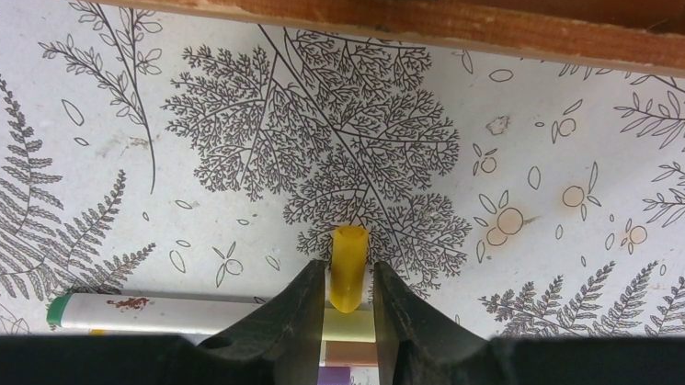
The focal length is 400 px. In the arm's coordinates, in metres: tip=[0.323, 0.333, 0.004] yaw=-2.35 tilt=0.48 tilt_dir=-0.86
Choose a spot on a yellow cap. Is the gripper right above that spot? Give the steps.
Yellow cap: pixel (350, 235)
Spot straight below the gripper: (347, 266)
Gap right in the image ~ 0.001 m
Gap up in the image ~ 0.013 m
Image right, in the arm's axes = (cos(yaw), sin(yaw)) = (cos(-2.35), sin(-2.35)) = (-0.703, -0.711)
Image up, in the arm's axes = (-sin(yaw), cos(yaw)) = (0.711, -0.703)
Move = gap right * image right + gap up * image up = 0.001 * (-0.703, -0.711) + 0.013 * (0.711, -0.703) = (0.009, -0.010) m
New position = tip + move = (0.323, 0.333) + (0.009, -0.010) = (0.332, 0.323) m
Length of the move = sqrt(0.009**2 + (-0.010)**2) = 0.013 m
Lined up (within 0.02 m)? 0.013 < 0.02, so yes
